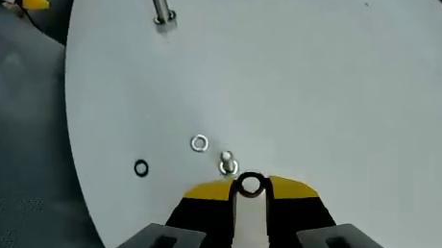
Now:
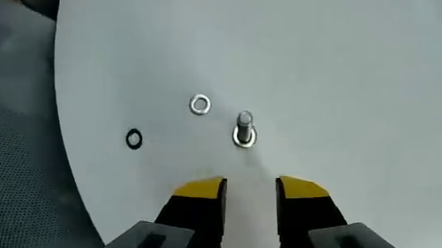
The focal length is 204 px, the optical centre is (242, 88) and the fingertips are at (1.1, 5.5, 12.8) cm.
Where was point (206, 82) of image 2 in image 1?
[205, 121]
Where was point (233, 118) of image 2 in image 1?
[218, 156]
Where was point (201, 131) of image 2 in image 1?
[199, 164]
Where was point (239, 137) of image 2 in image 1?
[225, 168]
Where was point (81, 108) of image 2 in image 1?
[91, 136]
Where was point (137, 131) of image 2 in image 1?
[144, 161]
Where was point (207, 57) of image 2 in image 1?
[206, 100]
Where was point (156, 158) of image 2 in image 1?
[160, 185]
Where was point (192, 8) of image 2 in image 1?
[194, 53]
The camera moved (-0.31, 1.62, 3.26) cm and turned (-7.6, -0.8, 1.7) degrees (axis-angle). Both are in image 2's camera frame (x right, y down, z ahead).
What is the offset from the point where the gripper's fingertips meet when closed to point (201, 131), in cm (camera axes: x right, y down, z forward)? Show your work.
Match in image 1: (199, 164)
Lens distortion: small
With the camera's turn undone = (199, 164) rotated by (7.6, 0.8, -1.7) degrees = (205, 135)
Shift in x = 205 - 201 = 4 px, too small to triangulate
Depth by eye ≈ 17.1 cm
Right of the camera = (x - centre x) · depth / focal length = (201 - 242) · 17.1 / 204 = -3.4 cm
Down from the camera = (y - centre y) · depth / focal length = (131 - 88) · 17.1 / 204 = 3.6 cm
From the fingertips = (right, down, depth) - fingertips = (-3.4, 3.6, 17.1) - (1.1, 5.5, 12.8) = (-4.5, -1.9, 4.3) cm
Between the fingers? no
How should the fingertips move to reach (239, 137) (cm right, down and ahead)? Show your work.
Match in image 1: (225, 168)
Lens distortion: small
With the camera's turn undone = (225, 168) rotated by (7.6, 0.8, -1.7) degrees = (230, 138)
Shift in x = 230 - 239 = -9 px, too small to triangulate
Depth by eye ≈ 16.1 cm
Right of the camera = (x - centre x) · depth / focal length = (239 - 242) · 16.1 / 204 = -0.2 cm
Down from the camera = (y - centre y) · depth / focal length = (137 - 88) · 16.1 / 204 = 3.9 cm
From the fingertips = (right, down, depth) - fingertips = (-0.2, 3.9, 16.1) - (1.1, 5.5, 12.8) = (-1.3, -1.6, 3.3) cm
Between the fingers? no
